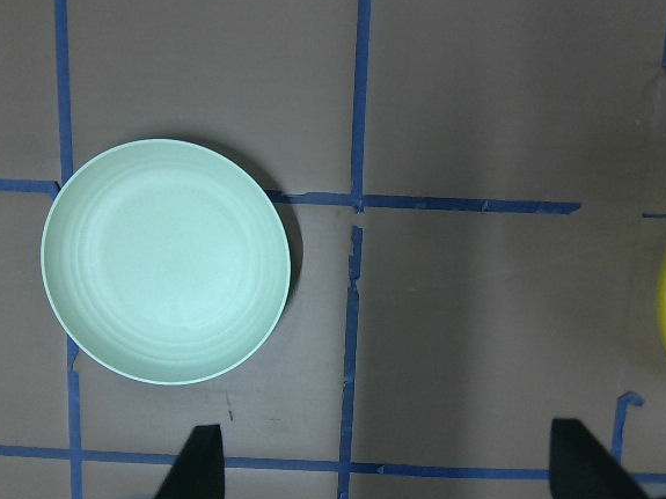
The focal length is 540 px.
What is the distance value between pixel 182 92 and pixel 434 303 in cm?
27.6

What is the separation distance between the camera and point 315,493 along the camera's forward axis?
1.618 feet

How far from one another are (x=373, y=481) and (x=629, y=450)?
23.2 centimetres

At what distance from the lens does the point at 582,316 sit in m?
0.462

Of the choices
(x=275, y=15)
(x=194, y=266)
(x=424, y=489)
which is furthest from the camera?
(x=424, y=489)

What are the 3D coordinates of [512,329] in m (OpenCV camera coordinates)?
(0.156, 0.069, 0.465)

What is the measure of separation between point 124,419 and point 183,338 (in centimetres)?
9.7

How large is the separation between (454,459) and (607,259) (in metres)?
0.221

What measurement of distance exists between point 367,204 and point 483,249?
0.347 feet

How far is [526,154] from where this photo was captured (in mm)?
442

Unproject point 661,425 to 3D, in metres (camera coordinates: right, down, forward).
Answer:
(0.294, 0.157, 0.475)

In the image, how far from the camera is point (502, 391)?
18.66 inches

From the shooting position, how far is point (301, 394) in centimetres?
47.9

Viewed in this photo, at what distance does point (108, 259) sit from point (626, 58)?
458 mm

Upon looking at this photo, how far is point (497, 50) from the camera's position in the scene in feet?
1.410

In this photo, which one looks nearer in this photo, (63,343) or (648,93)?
(648,93)

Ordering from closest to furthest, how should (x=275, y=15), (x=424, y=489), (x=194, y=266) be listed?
1. (x=275, y=15)
2. (x=194, y=266)
3. (x=424, y=489)

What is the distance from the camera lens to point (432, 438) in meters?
0.482

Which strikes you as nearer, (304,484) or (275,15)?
(275,15)

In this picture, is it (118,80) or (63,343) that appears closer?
(118,80)

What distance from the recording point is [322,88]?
0.438m

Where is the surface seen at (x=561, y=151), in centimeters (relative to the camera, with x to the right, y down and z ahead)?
(18.9, -8.1, 44.1)

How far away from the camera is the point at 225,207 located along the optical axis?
0.450m
